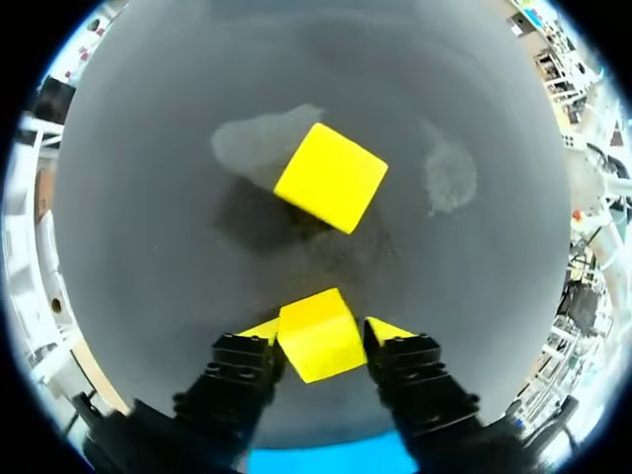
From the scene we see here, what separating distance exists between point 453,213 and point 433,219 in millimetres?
18

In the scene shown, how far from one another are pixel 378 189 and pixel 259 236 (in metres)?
0.065

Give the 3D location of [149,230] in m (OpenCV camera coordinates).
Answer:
(-0.102, -0.006, 0.088)

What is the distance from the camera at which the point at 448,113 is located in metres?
0.102

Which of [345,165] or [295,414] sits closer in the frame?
[345,165]

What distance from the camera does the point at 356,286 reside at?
10.8 centimetres

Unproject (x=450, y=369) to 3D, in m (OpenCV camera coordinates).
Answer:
(0.109, 0.112, 0.131)

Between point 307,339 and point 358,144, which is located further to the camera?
point 358,144

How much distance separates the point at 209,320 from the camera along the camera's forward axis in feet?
0.328

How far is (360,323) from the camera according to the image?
0.367ft

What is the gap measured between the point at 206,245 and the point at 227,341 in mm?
49

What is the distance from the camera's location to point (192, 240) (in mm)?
93

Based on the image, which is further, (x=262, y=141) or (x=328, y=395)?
(x=328, y=395)

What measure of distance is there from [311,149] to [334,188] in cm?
1.4

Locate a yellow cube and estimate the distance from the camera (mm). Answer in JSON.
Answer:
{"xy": [318, 341], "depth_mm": 76}

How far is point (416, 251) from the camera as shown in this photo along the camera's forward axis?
0.362 ft

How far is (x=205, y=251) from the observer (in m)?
0.095

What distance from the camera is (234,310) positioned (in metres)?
0.101
